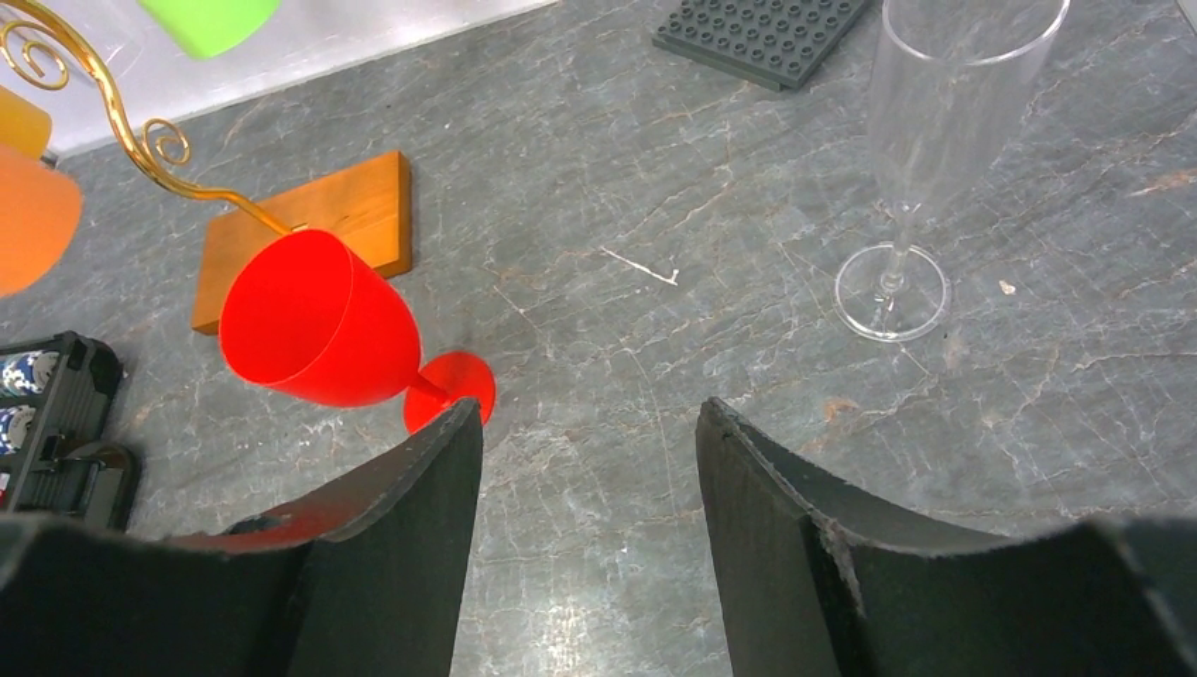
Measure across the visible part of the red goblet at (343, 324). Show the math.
True size ≈ 17.8 cm
Opposite edges: (232, 289), (489, 370)
Apparent size = √((489 − 232)² + (370 − 289)²) = 269 px
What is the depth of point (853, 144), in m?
0.429
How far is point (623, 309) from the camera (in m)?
0.433
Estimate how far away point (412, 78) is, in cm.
60.8
